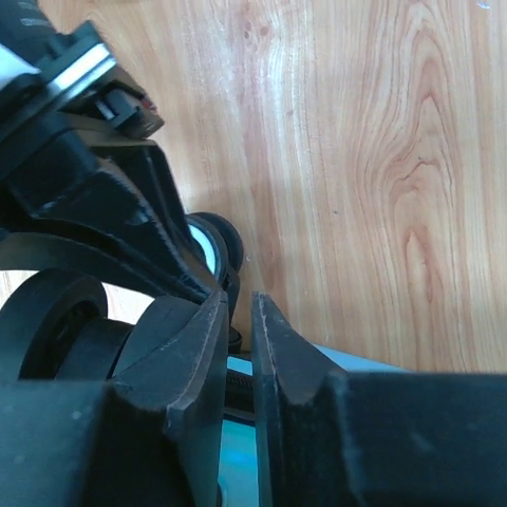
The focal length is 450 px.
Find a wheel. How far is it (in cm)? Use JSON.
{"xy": [54, 303], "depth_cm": 12.2}
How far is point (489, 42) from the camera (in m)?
0.265
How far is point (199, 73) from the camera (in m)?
0.294
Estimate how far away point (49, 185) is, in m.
0.113
